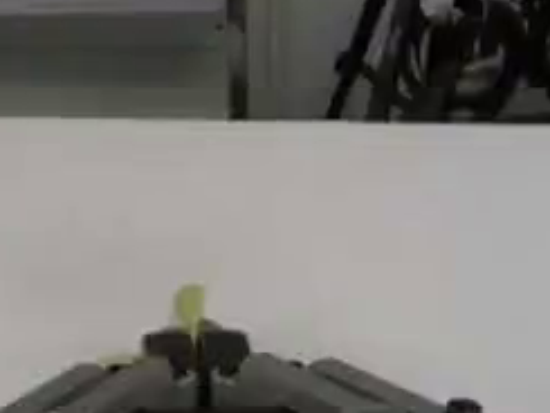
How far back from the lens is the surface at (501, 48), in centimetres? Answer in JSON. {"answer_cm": 90.6}
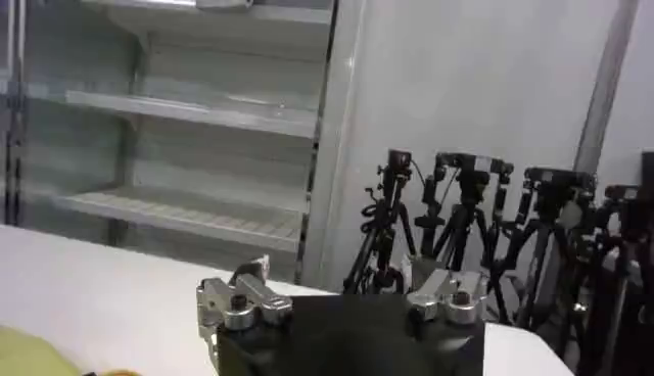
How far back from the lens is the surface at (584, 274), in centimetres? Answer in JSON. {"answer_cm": 108.3}
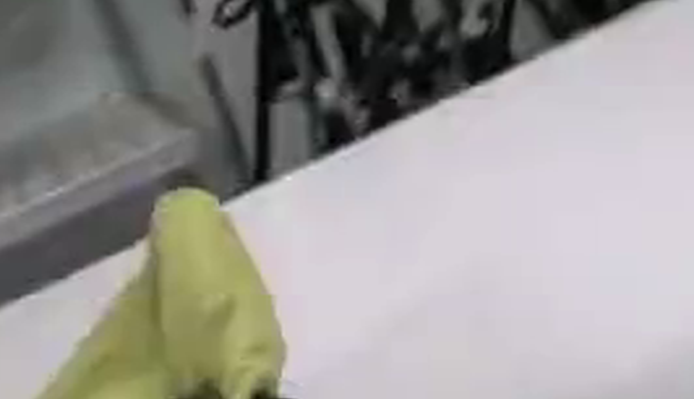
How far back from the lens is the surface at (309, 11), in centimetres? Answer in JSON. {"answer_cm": 122.7}
